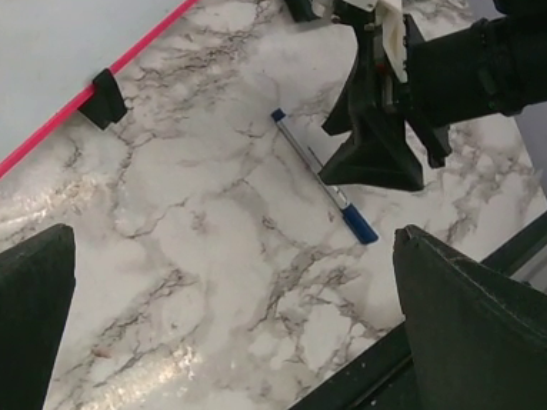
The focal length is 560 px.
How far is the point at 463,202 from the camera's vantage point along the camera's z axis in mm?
609

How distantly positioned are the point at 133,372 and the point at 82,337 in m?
0.037

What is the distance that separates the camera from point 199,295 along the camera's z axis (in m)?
0.366

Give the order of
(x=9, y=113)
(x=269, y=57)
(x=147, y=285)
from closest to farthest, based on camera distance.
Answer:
(x=9, y=113), (x=147, y=285), (x=269, y=57)

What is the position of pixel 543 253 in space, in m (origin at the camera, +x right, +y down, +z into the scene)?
(0.335, 0.060, 0.705)

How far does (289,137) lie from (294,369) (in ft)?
0.582

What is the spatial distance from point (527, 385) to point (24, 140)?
10.28 inches

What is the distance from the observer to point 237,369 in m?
0.373

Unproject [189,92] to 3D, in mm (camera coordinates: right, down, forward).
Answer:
(-61, -82, 399)

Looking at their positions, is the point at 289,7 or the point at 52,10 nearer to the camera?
the point at 52,10

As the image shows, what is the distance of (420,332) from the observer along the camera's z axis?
5.09 inches

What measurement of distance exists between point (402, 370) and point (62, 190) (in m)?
0.318

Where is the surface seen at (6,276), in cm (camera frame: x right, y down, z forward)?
(-5.2, 1.4, 10.7)

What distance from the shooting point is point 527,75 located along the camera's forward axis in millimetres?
313

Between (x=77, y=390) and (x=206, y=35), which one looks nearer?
(x=77, y=390)

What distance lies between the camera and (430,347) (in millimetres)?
122

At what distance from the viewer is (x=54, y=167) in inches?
12.65

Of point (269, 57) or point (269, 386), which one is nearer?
point (269, 386)

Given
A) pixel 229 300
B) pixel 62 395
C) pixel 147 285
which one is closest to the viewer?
pixel 62 395

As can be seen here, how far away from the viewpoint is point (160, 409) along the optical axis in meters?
0.332

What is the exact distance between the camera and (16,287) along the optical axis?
0.366 feet

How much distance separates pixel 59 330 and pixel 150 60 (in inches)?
11.08

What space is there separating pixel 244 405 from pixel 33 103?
0.749 ft
